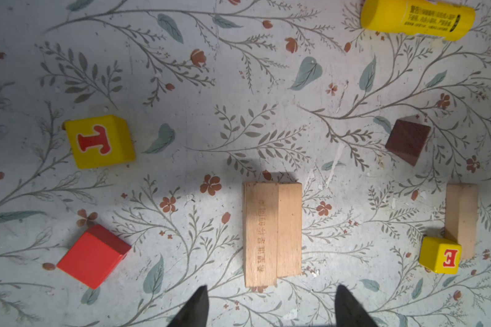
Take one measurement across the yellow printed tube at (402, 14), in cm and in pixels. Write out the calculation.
Real size ≈ 10.1 cm
Endpoints: (362, 9), (473, 23)
Apparent size = √((473 − 362)² + (23 − 9)²) = 112 px
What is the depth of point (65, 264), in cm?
14.3
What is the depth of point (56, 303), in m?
0.16
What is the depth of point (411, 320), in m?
0.23
